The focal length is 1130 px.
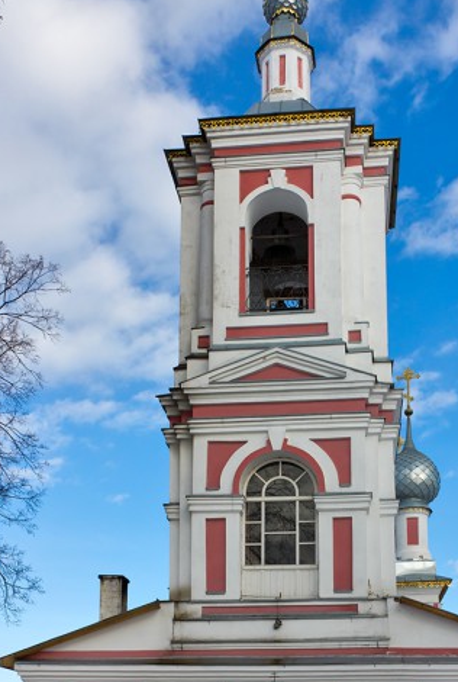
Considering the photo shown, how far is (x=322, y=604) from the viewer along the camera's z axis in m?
16.0

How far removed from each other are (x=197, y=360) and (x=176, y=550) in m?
2.99

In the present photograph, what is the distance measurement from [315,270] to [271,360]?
1689 millimetres

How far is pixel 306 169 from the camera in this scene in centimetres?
1819

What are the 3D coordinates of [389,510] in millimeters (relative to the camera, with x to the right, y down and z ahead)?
(2404, 2534, 16742)

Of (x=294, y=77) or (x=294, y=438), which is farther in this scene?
(x=294, y=77)

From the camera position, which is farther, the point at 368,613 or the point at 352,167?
the point at 352,167

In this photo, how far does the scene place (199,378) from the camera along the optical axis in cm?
1709

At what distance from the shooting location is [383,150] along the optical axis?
19.0 metres

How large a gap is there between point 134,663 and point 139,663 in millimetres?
86

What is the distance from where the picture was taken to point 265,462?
55.3 ft

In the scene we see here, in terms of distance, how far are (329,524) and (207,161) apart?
6593mm

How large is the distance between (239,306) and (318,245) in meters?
1.56

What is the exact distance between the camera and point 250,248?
1839 centimetres

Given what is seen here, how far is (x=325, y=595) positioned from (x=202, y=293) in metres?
5.45

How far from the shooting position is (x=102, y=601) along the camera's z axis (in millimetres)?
18859

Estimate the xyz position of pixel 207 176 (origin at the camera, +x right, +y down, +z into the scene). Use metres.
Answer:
(-0.35, -2.76, 19.06)

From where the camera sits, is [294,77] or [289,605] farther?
[294,77]

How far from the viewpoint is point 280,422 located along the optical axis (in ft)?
55.2

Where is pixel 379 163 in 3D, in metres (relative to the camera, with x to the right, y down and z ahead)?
(2.53, -2.99, 18.95)

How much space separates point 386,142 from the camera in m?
18.9
